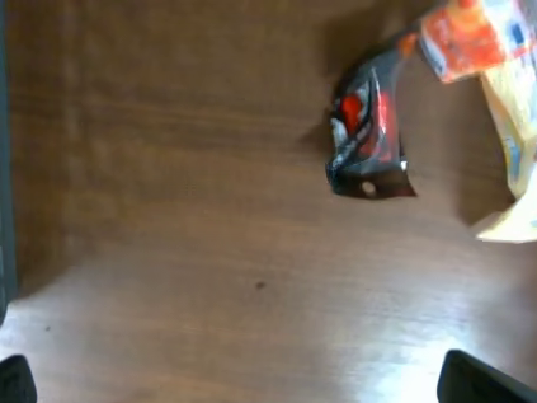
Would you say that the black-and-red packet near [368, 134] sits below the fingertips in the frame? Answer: No.
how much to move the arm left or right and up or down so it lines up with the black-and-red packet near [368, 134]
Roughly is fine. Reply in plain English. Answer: Depth aside, aligning with the black-and-red packet near [368, 134] needs a move of 4 inches right and 0 inches up.
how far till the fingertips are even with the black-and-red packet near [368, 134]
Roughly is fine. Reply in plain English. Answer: Projected onto the approach axis, the distance from the fingertips to the black-and-red packet near [368, 134] comes to 9 inches.
